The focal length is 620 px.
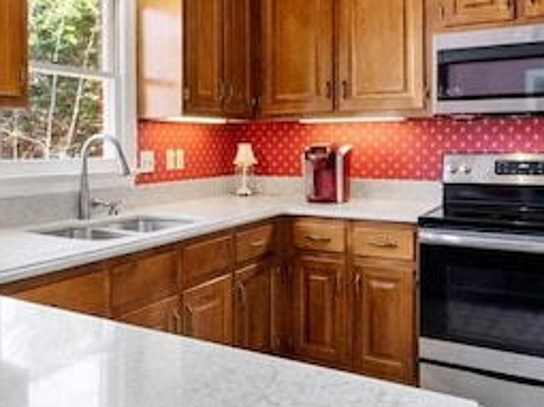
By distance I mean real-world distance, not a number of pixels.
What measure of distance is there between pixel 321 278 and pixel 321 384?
2.29 meters

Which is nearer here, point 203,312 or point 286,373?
point 286,373

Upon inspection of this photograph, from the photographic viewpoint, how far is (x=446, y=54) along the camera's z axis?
3.10 m

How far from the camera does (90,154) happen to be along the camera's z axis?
2946 millimetres

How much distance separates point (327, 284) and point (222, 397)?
2360mm

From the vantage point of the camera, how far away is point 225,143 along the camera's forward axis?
3.91 meters

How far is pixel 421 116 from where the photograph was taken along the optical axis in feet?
10.8

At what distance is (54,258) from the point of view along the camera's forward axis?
180 cm

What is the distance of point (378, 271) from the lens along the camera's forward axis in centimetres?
306

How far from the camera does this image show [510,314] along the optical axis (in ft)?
9.20

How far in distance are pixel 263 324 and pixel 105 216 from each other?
94cm

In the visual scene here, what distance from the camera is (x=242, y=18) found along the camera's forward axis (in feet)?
11.5

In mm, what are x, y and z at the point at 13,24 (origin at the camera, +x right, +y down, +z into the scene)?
(-889, -616, 1996)

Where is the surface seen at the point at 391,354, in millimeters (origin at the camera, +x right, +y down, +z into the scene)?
(538, 699, 3073)

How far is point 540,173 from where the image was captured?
3189 mm

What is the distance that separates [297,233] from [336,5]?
4.14ft

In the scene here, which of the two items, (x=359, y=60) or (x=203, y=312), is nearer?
(x=203, y=312)

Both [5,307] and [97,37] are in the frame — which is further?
[97,37]

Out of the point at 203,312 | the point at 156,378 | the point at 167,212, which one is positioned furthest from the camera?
the point at 167,212

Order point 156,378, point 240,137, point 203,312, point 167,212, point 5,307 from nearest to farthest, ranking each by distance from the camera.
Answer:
point 156,378 → point 5,307 → point 203,312 → point 167,212 → point 240,137

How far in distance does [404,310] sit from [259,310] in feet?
2.20

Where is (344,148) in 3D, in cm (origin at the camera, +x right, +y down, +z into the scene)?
(38, -32, 352)

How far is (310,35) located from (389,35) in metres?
0.44
